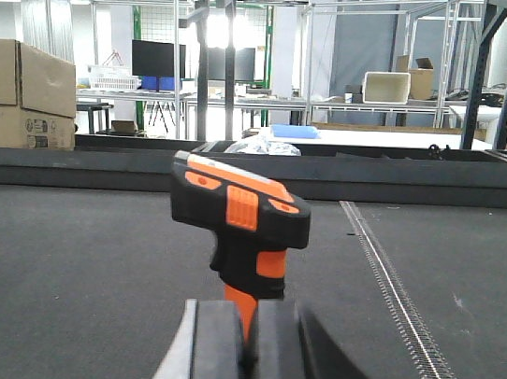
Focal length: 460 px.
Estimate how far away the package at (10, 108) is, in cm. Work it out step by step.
Physical size ≈ 21.6 cm
Edge pixels: (9, 146), (12, 40)
Size in the image = √((12 − 9)² + (146 − 40)²) = 106 px
Depth = focal length × physical size / size in the image = 460 × 21.6 / 106 = 93.7 cm
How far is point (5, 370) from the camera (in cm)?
39.0
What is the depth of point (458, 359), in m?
0.422
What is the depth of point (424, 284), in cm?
57.5
